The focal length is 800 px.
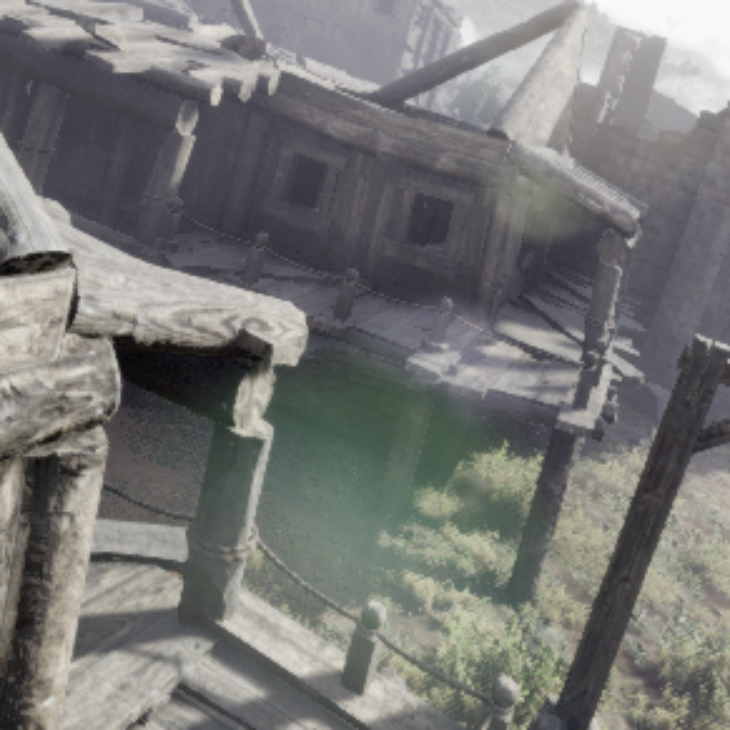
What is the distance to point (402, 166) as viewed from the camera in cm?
1364

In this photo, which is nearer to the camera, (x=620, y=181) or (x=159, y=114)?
(x=159, y=114)

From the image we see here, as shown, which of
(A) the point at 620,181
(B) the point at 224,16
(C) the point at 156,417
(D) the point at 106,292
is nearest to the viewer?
(D) the point at 106,292

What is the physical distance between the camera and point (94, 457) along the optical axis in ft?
13.9

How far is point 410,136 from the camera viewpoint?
13454mm

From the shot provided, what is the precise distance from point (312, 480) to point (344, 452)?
5.41 feet

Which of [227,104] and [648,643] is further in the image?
[227,104]

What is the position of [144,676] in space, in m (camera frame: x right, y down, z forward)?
(-1.45, 2.10, 6.24)

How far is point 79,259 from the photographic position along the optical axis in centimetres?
395

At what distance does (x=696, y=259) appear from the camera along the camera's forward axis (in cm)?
2183

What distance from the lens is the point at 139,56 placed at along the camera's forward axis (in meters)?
12.3

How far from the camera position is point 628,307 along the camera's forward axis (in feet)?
65.0

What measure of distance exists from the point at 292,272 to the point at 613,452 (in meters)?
8.40

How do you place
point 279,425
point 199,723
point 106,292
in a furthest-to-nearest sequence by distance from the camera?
point 279,425, point 199,723, point 106,292

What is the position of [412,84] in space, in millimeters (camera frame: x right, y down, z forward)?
(1002, -5727, 15735)

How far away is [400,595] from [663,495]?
4735 millimetres

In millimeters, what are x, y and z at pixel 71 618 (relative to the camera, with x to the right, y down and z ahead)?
(-1449, 1258, 4663)

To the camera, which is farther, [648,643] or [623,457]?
[623,457]

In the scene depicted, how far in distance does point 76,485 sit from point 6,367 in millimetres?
811

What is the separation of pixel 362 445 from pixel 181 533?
7.05 metres

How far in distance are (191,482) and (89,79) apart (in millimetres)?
6337

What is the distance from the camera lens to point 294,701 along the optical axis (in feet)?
21.4

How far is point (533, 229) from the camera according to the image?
55.4ft
